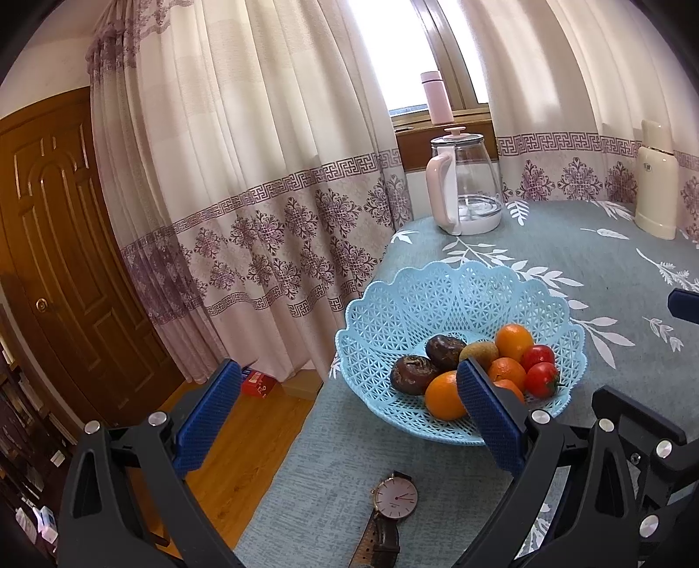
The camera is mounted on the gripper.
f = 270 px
point (173,482) z distance from camera (centimeters) = 4.0
range to point (500,389) (centimeters) = 8.4
point (255,349) depth estimate (centimeters) = 124.0
point (532,102) camera distance (centimeters) = 44.2
viewer distance to point (563,288) (centimeters) = 27.2
point (377,215)/point (247,370) closer to camera = point (377,215)
measured distance point (563,288) to point (532,102) (centimeters) = 53.9
